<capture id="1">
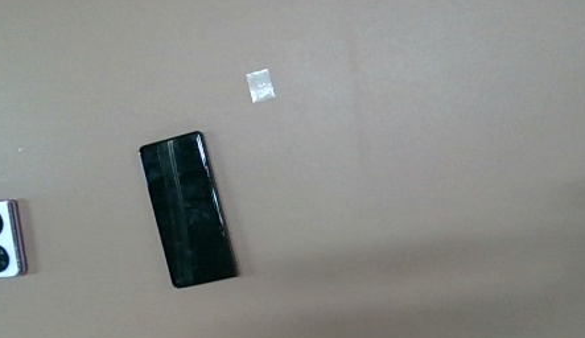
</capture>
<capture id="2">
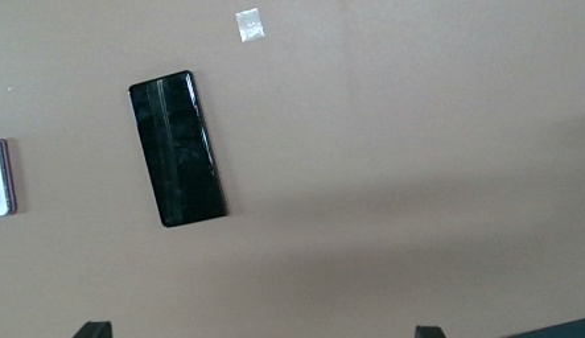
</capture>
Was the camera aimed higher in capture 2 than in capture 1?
No.

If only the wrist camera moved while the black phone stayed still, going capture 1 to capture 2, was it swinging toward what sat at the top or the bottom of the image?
The bottom.

